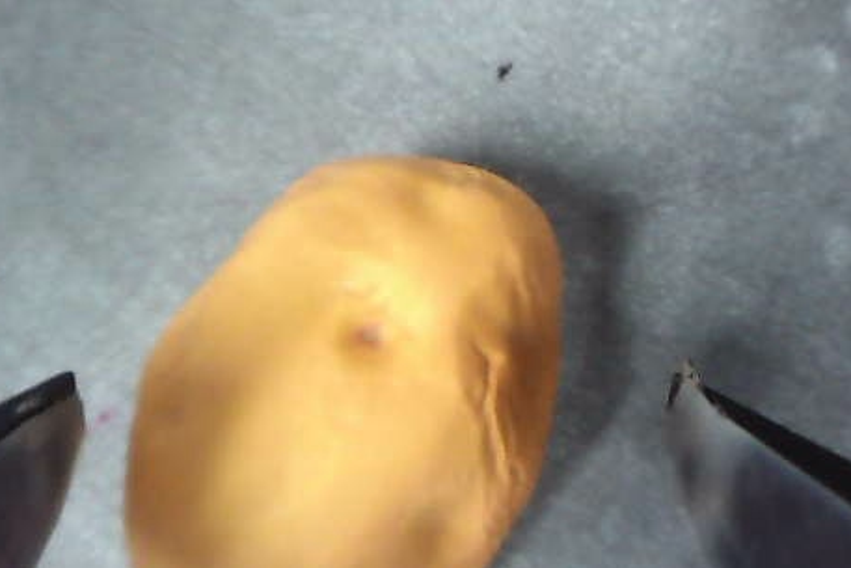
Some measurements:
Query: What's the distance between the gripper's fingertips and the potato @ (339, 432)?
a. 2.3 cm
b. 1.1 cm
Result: a
